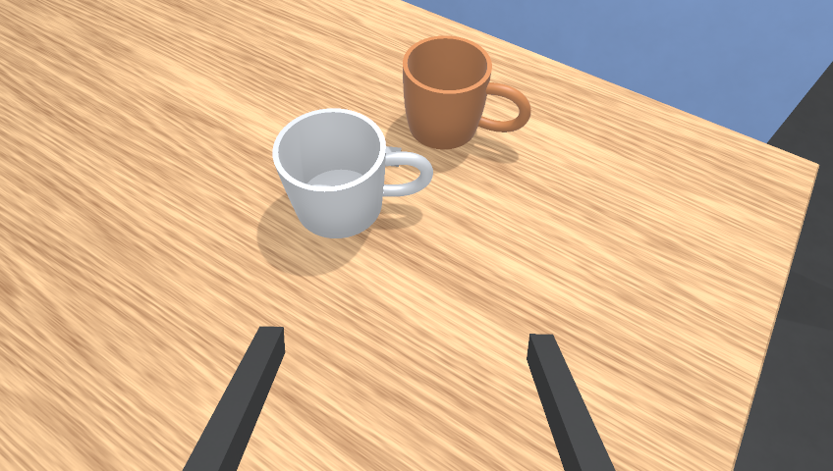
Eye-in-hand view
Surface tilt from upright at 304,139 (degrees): 4
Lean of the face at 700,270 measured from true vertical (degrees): 90
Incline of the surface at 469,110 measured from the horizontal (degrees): 88
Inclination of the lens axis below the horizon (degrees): 56
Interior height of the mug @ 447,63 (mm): 62
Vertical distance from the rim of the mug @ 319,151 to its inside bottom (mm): 62
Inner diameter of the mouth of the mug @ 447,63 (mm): 66
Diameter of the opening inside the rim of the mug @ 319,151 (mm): 74
